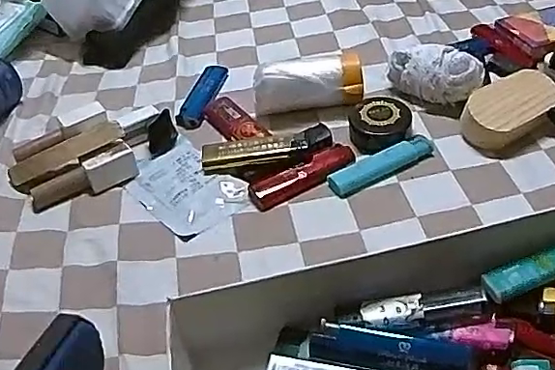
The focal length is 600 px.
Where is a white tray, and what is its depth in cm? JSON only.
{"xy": [196, 358], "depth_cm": 30.3}
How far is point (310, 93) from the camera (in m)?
0.471
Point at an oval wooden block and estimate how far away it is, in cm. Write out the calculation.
Position in the image: (511, 114)
Edge pixels: (493, 80), (528, 142)
Span in the image = sqrt((528 - 493)^2 + (142 - 80)^2) = 71 px
Real span ≈ 5.6 cm
Depth = focal length * real span / span in the image = 600 * 5.6 / 71 = 47.3 cm
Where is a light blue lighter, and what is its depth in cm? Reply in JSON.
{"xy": [379, 165], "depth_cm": 42.2}
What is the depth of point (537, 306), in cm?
31.7
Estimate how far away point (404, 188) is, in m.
0.414
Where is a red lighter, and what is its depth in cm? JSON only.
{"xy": [300, 180], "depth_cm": 41.8}
